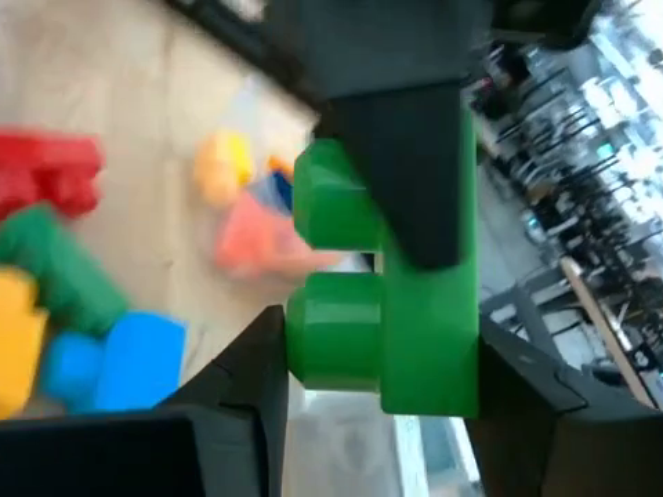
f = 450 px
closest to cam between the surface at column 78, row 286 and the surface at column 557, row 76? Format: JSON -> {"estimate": "surface at column 78, row 286"}
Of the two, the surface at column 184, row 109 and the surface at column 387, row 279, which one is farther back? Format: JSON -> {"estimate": "surface at column 184, row 109"}
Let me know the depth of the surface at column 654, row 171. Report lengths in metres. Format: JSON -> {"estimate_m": 4.130}
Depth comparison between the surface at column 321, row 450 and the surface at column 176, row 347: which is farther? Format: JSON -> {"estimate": "surface at column 321, row 450"}
